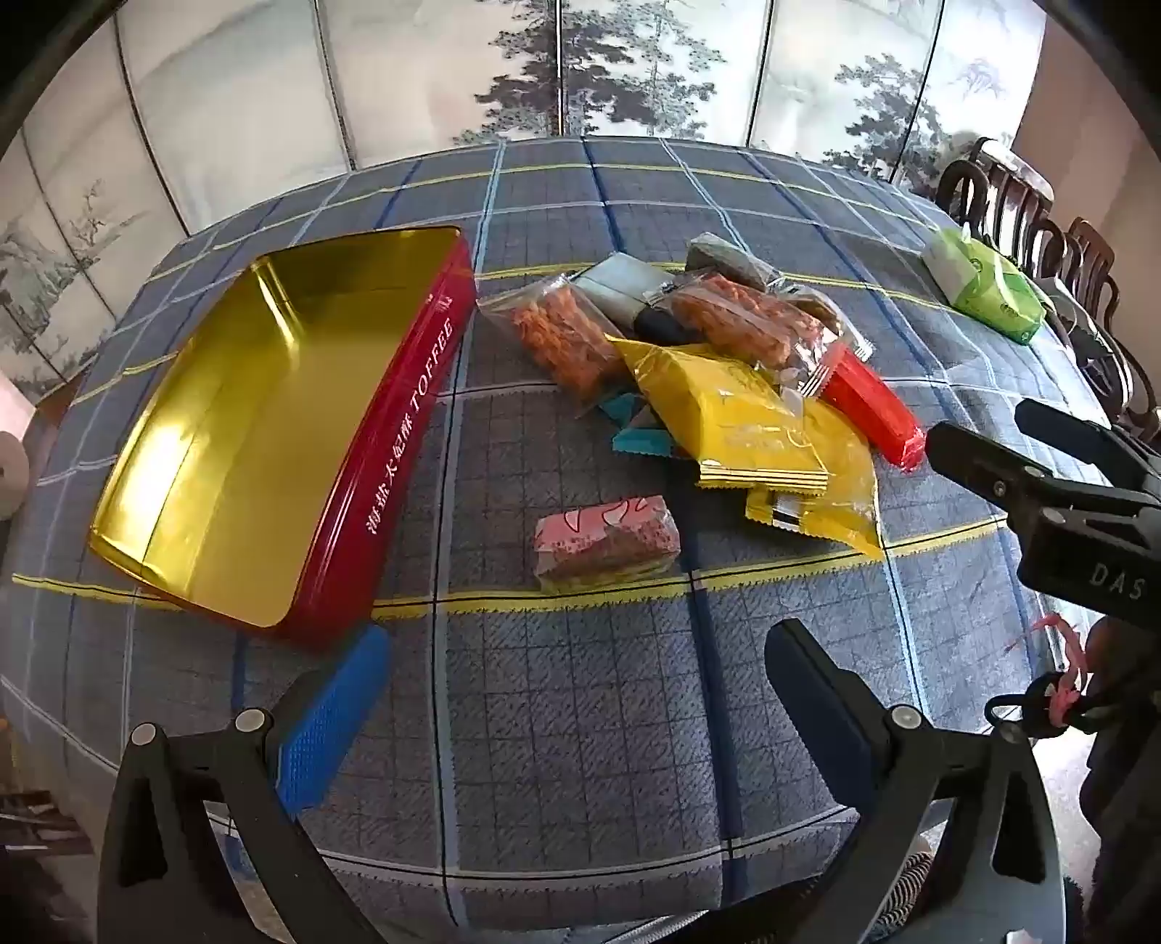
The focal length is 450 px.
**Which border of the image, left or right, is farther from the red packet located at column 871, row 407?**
Left

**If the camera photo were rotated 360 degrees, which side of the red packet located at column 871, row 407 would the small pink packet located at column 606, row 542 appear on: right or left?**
Left

